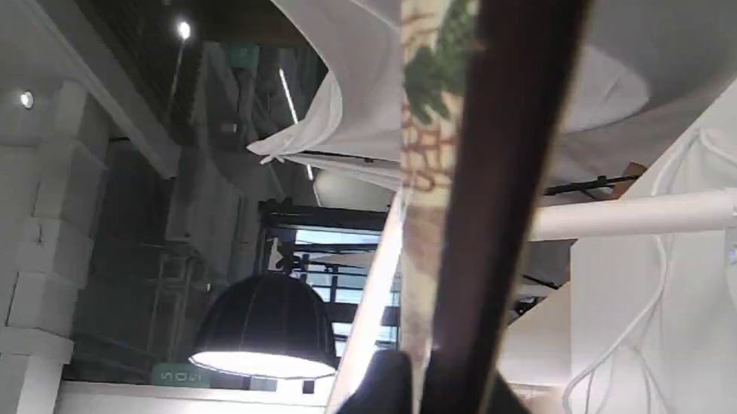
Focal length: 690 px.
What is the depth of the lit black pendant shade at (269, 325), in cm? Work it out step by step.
True span ≈ 66.2 cm
Edge pixels: (205, 318), (332, 332)
Apparent span = √((332 - 205)² + (332 - 318)²) = 128 px
Depth = focal length × true span / apparent span = 690 × 66.2 / 128 = 356.9 cm
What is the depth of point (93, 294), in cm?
447.5
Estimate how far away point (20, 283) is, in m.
3.924
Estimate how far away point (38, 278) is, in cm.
394.1
